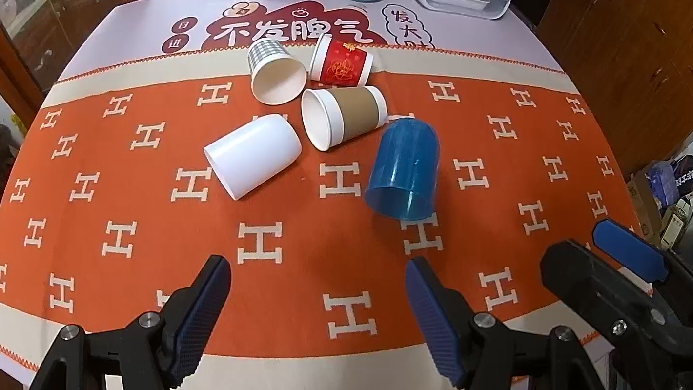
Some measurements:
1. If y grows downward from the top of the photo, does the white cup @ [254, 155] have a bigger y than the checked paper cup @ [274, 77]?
yes
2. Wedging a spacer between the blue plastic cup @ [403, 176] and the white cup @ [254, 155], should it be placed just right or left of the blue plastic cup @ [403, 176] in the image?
left
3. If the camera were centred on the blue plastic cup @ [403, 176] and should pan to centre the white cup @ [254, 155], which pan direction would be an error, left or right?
right
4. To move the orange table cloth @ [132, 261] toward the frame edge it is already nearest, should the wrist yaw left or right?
right
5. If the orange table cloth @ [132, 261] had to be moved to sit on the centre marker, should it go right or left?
right
